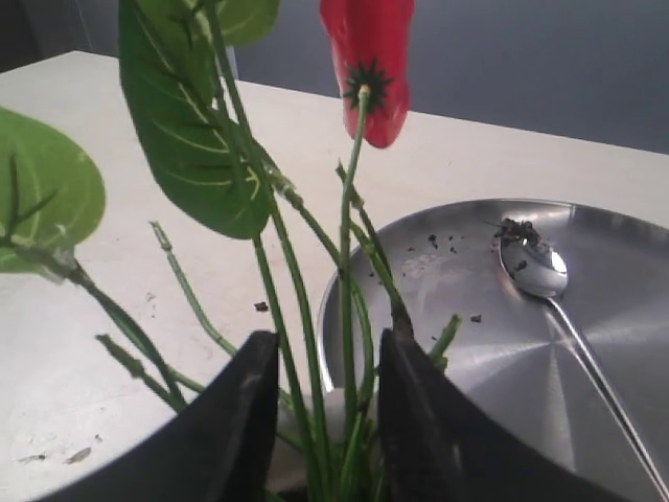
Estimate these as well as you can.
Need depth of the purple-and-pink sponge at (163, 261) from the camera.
I don't see any purple-and-pink sponge in this image.
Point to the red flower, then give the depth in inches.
(368, 52), 9.0 inches
